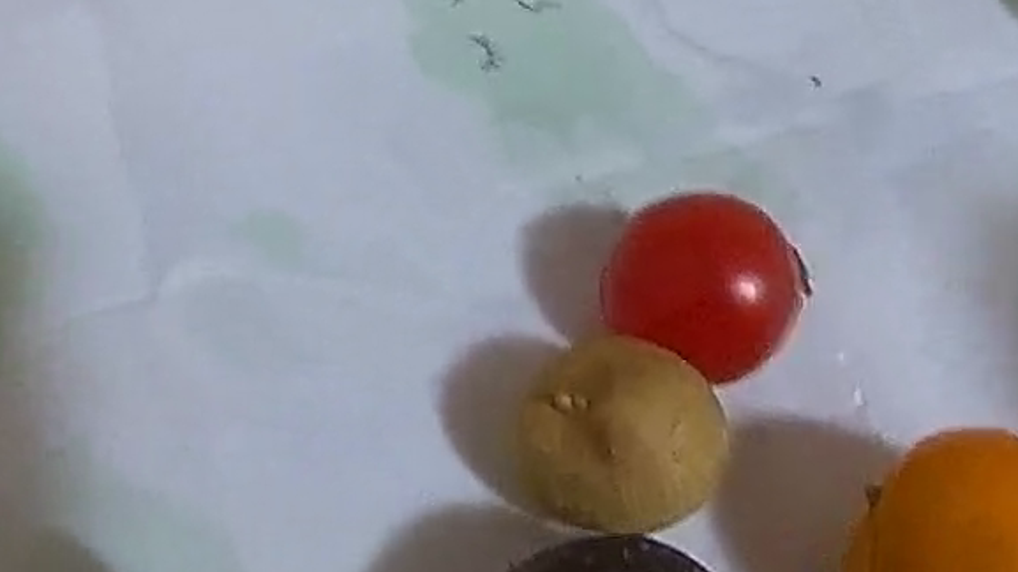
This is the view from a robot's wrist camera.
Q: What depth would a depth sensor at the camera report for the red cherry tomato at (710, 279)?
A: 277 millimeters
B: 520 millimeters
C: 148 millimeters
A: C
